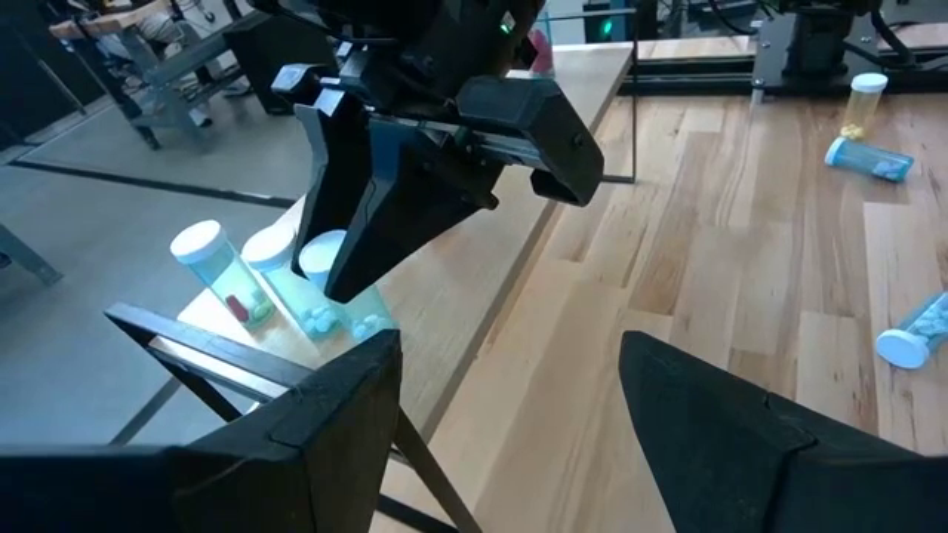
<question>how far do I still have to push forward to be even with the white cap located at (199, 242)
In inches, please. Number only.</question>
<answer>5.4</answer>
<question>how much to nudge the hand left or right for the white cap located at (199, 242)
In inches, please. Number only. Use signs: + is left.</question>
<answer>+6.0</answer>
